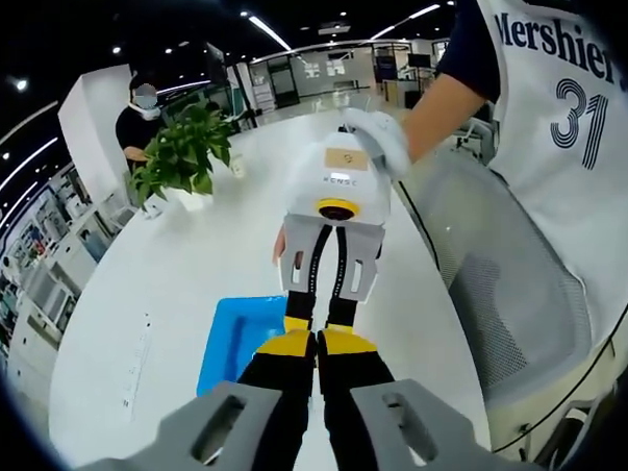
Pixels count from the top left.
range to the green potted plant - 48.9cm
